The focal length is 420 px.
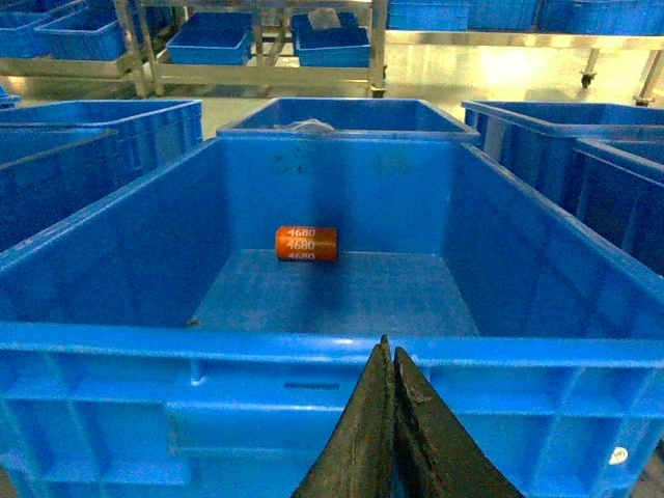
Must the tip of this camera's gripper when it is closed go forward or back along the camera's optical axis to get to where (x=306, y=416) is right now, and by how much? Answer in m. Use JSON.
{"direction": "forward", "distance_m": 0.050}

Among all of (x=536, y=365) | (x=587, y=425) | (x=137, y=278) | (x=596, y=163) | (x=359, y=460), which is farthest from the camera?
(x=596, y=163)

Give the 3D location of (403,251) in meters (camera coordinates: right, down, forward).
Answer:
(0.090, -0.008, 0.589)

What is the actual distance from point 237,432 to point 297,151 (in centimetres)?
43.0

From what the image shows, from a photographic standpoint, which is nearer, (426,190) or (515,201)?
(515,201)

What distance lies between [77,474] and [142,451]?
0.106 feet

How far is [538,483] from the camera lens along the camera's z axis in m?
0.184

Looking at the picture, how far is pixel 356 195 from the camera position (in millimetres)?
559

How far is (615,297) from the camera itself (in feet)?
0.697

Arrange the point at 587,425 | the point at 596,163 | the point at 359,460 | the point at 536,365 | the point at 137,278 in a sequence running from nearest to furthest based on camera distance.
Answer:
the point at 359,460 → the point at 536,365 → the point at 587,425 → the point at 137,278 → the point at 596,163

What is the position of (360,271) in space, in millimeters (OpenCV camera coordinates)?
(28, 18, 545)

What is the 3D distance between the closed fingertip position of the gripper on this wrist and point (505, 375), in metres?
0.077

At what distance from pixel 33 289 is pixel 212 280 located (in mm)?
287

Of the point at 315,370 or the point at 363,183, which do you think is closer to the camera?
the point at 315,370

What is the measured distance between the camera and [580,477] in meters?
0.185

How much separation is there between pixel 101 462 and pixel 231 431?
2.92 inches

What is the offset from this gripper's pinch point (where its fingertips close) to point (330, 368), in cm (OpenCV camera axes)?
(-1.2, 1.8, 5.1)

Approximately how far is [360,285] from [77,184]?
35.8 centimetres

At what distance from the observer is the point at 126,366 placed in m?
0.157

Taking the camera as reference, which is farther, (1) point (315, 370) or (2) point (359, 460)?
(1) point (315, 370)

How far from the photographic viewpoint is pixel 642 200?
0.425 m

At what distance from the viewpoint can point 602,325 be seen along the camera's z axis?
0.730 feet

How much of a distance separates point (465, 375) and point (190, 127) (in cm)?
91.4

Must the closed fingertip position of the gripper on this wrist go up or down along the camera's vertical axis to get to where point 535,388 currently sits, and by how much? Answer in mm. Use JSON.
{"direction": "down", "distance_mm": 27}

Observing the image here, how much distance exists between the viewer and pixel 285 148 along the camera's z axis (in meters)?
0.533

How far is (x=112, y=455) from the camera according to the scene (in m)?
0.184

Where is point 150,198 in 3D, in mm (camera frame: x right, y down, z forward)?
(-156, -49, 346)
